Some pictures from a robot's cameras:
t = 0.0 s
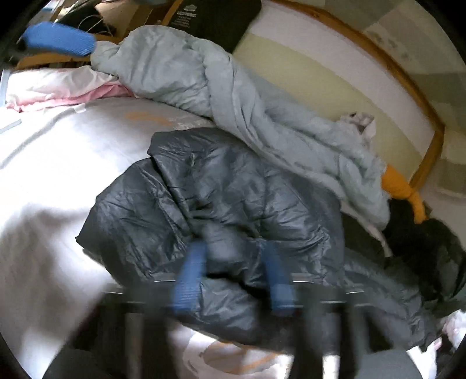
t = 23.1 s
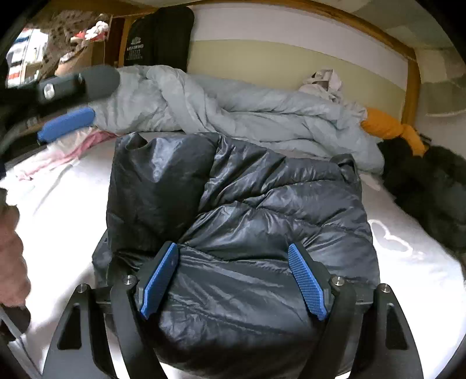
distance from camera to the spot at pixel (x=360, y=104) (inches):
27.7
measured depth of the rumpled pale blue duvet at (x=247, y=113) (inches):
25.4
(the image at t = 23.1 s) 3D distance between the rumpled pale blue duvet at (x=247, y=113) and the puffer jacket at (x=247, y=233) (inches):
24.9
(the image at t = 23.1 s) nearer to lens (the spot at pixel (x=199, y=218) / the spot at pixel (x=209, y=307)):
spot at pixel (x=209, y=307)
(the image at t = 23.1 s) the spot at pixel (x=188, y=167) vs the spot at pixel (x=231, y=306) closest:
spot at pixel (x=231, y=306)
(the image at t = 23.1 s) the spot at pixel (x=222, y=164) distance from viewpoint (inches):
5.2
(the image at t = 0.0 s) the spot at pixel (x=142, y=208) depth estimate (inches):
4.7
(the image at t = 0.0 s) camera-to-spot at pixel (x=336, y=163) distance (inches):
23.5
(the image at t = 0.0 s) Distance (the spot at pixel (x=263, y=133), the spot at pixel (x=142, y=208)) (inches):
18.3
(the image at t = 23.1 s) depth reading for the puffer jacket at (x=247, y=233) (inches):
4.6
